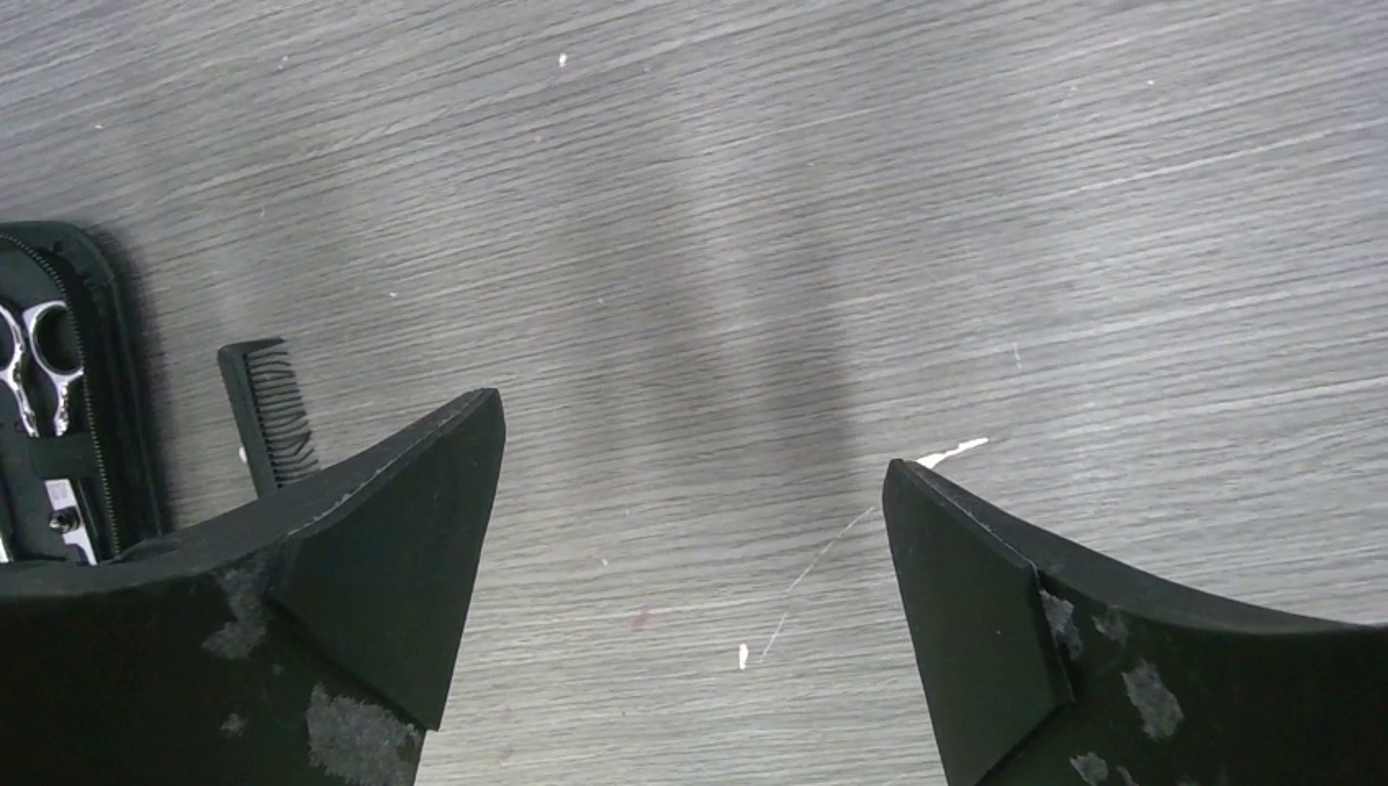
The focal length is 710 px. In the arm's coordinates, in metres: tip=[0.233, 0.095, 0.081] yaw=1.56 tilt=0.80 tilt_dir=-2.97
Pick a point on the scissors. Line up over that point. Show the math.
Scissors: pixel (27, 347)
Where the gripper would land: (729, 428)
Gap right in the image ~ -0.241 m
Gap up in the image ~ 0.022 m
Image right, in the arm's axes = (cos(yaw), sin(yaw)) = (cos(1.56), sin(1.56)) = (0.011, 1.000)
Image up, in the arm's axes = (-sin(yaw), cos(yaw)) = (-1.000, 0.011)
Move = gap right * image right + gap up * image up = -0.241 * (0.011, 1.000) + 0.022 * (-1.000, 0.011) = (-0.025, -0.241) m
New position = tip + move = (0.233, 0.095) + (-0.025, -0.241) = (0.208, -0.146) m
Distance to move = sqrt((-0.025)**2 + (-0.241)**2) = 0.242 m
Already lined up (within 0.02 m)? 0.242 >= 0.02, so no
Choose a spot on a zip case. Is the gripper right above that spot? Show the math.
Zip case: pixel (79, 483)
Where the gripper would land: (729, 428)
Gap right in the image ~ -0.228 m
Gap up in the image ~ -0.025 m
Image right, in the arm's axes = (cos(yaw), sin(yaw)) = (cos(1.56), sin(1.56)) = (0.011, 1.000)
Image up, in the arm's axes = (-sin(yaw), cos(yaw)) = (-1.000, 0.011)
Move = gap right * image right + gap up * image up = -0.228 * (0.011, 1.000) + (-0.025) * (-1.000, 0.011) = (0.022, -0.228) m
New position = tip + move = (0.233, 0.095) + (0.022, -0.228) = (0.255, -0.133) m
Distance to move = sqrt(0.022**2 + (-0.228)**2) = 0.229 m
Lined up (within 0.02 m)? 0.229 >= 0.02, so no
